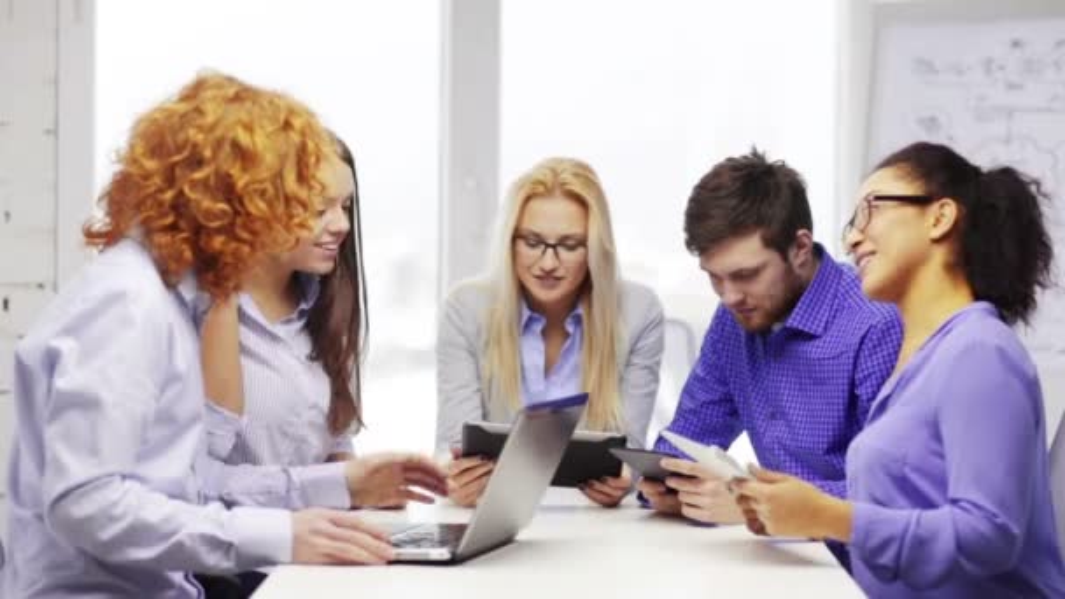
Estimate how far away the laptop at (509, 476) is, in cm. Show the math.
Endpoints: (395, 561), (585, 394)
Physical size ~ 34.7 cm
Size in pixels = sqrt((585 - 395)**2 + (561 - 394)**2) = 253 px
Focal length ~ 2360 px
Depth = focal length * physical size / size in pixels = 2360 * 34.7 / 253 = 323.7 cm
